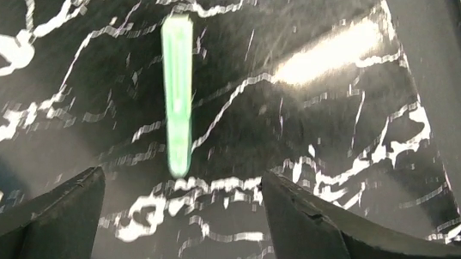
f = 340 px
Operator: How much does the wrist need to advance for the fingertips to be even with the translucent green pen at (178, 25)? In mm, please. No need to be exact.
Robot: 54 mm.
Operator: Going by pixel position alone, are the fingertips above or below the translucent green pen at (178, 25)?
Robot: Below.
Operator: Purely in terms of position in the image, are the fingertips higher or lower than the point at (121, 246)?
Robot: Higher.
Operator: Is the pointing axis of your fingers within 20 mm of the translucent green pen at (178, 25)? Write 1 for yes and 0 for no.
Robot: 0
